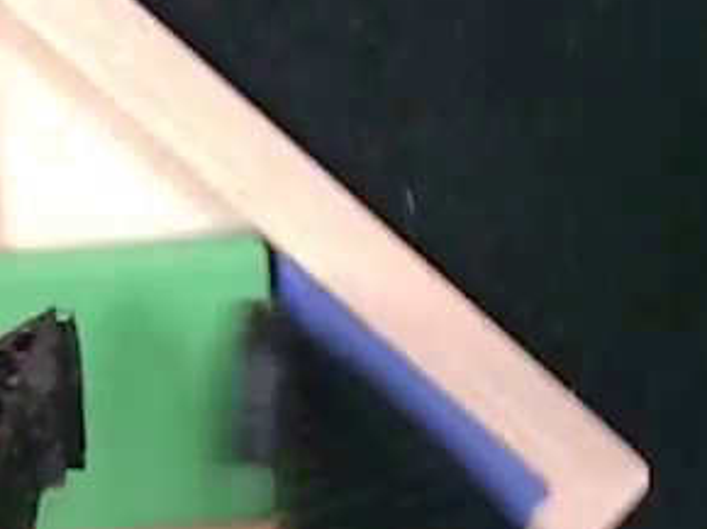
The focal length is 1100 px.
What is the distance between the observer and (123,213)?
0.14 meters

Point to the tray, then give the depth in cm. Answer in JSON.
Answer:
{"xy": [145, 69], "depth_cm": 13.5}

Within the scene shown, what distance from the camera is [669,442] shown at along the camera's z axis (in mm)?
169

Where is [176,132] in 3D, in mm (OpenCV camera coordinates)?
(-22, -17, 138)

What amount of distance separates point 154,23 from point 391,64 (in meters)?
0.03

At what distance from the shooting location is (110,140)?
13.8 cm

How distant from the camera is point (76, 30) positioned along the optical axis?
0.13 m

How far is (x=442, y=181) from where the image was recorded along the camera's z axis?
151 mm

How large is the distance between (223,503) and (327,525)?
52 millimetres

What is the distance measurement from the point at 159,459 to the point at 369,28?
0.06 m

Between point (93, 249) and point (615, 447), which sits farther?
point (615, 447)

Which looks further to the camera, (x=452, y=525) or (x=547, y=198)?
(x=547, y=198)

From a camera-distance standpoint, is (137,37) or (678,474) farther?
(678,474)

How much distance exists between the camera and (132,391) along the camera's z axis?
0.14 metres

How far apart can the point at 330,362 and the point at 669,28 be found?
0.07m

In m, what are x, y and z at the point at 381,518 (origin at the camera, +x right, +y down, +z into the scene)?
(0.002, 0.022, 0.100)

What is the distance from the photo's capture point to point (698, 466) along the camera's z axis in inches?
6.74

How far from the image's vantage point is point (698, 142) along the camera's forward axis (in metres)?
0.16
